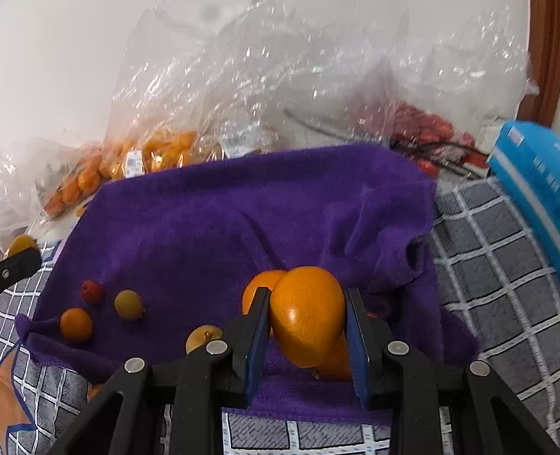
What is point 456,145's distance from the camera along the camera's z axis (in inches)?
9.46

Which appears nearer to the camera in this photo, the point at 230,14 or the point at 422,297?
the point at 422,297

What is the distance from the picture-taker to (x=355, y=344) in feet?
0.268

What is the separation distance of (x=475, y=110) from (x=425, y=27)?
14.3cm

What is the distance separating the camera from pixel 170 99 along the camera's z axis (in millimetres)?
304

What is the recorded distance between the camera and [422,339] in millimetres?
123

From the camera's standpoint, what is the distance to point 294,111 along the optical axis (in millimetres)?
251

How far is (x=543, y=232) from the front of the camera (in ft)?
0.480

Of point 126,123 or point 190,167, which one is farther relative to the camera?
point 126,123

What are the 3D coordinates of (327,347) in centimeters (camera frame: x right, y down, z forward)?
(1.7, 4.6, 9.7)

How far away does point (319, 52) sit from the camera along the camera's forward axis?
20.1cm

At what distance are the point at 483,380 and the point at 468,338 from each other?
99 millimetres

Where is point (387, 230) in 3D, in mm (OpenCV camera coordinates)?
(70, 2, 170)

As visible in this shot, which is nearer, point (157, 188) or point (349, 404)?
point (349, 404)

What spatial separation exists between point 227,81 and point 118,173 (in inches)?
8.36

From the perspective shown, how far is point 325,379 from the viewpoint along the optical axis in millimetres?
124

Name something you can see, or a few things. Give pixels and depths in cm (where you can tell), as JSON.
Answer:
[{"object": "blue packet", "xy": [557, 199]}, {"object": "purple towel", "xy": [231, 217], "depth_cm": 24.8}]

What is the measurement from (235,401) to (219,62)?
0.327 metres
